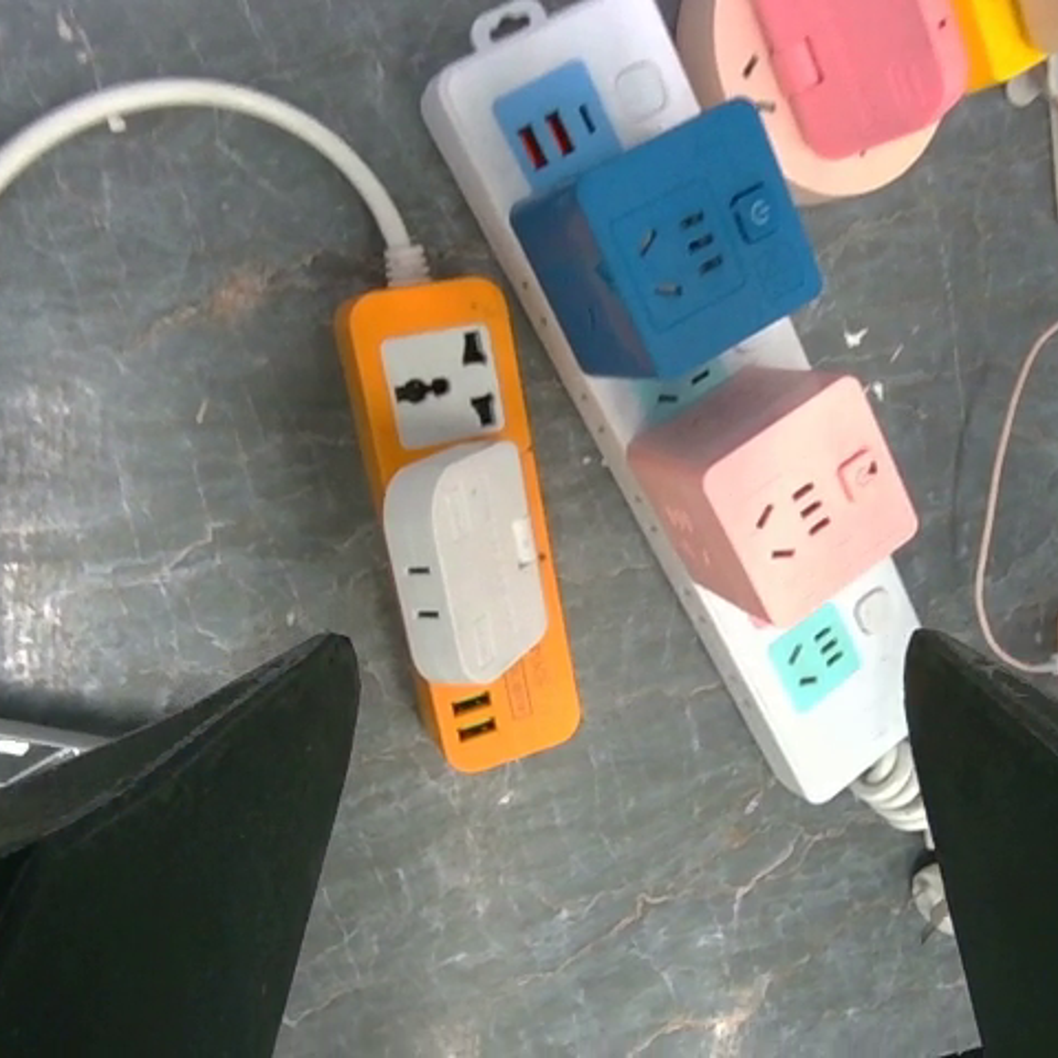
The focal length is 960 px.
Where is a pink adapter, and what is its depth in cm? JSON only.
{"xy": [770, 479], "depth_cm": 27.8}
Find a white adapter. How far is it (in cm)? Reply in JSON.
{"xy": [457, 523], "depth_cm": 25.9}
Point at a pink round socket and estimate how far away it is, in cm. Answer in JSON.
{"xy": [730, 71], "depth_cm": 31.4}
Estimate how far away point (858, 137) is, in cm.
31.0
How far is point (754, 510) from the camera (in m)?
0.28
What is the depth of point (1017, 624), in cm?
45.5
